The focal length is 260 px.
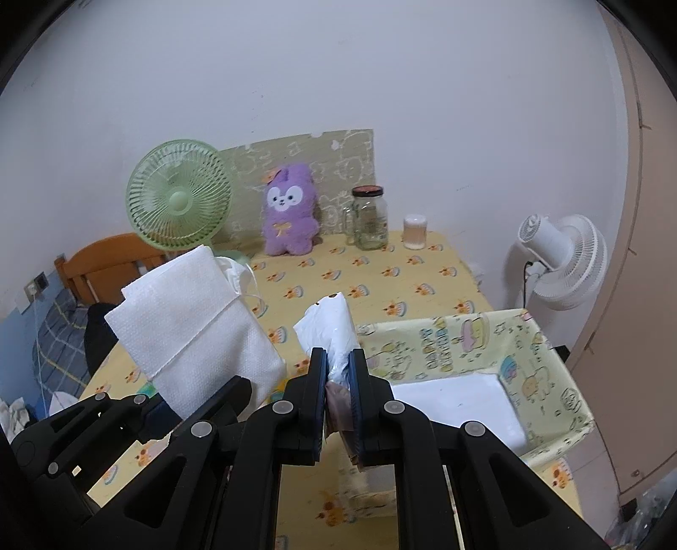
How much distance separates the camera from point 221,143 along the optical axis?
0.561 metres

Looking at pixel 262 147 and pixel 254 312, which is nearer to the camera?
pixel 254 312

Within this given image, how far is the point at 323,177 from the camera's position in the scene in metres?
0.621

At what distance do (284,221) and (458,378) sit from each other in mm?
482

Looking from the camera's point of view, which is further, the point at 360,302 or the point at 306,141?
the point at 306,141

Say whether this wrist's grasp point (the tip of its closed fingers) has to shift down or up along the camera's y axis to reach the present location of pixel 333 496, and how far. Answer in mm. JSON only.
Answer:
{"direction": "down", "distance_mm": 151}

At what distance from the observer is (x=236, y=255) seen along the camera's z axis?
60.8 centimetres

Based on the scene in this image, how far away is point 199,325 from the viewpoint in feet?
0.343

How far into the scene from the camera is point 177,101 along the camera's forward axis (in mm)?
475

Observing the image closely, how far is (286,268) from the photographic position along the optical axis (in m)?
0.564

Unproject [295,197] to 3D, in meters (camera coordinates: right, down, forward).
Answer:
(-0.094, -0.216, 0.569)

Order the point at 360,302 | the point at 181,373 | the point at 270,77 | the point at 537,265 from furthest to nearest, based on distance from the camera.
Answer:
the point at 537,265 → the point at 270,77 → the point at 360,302 → the point at 181,373

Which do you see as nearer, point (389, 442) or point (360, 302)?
point (389, 442)

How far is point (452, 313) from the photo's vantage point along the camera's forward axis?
383 millimetres

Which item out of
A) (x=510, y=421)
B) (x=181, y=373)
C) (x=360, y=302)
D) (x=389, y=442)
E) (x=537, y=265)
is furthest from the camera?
(x=537, y=265)

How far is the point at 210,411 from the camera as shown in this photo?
0.092 metres

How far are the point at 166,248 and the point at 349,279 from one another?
1.198ft

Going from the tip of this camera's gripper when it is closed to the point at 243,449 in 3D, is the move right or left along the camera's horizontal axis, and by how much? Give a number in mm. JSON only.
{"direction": "left", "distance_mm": 26}

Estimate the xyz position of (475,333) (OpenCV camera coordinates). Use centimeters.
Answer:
(13.8, 4.1, 23.2)

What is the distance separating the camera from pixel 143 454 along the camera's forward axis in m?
0.206

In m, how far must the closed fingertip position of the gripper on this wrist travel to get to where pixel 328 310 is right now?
0.030

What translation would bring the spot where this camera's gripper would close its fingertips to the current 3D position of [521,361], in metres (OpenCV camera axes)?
(0.190, 0.036, 0.085)

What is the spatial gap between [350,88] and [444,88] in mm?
241

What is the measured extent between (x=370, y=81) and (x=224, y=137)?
0.400m

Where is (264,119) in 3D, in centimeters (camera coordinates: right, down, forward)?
(-18.2, -43.2, 53.3)

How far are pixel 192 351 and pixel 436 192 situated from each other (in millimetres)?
685

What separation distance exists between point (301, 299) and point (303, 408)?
1.251 feet
